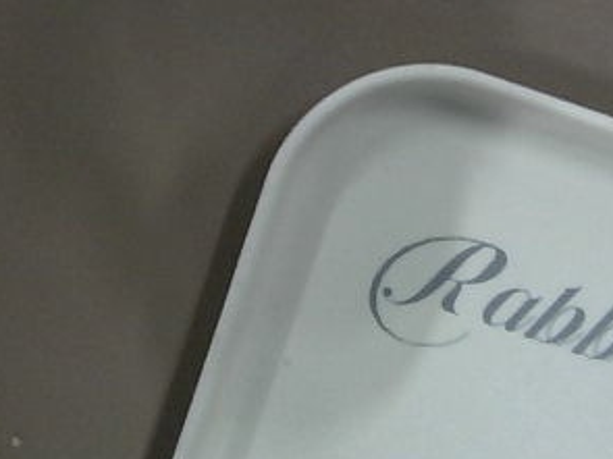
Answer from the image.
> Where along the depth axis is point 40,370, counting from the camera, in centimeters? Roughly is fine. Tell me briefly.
The depth of point 40,370 is 23 centimeters.
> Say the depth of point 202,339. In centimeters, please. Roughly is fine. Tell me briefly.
Point 202,339 has a depth from the camera of 22 centimeters.
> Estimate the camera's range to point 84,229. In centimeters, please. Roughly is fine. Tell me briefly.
In this image, the depth of point 84,229 is roughly 22 centimeters.
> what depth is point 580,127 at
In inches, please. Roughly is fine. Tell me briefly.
The camera sees point 580,127 at a depth of 8 inches.
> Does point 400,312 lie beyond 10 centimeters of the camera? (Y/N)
Y
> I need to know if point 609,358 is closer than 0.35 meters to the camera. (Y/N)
Y
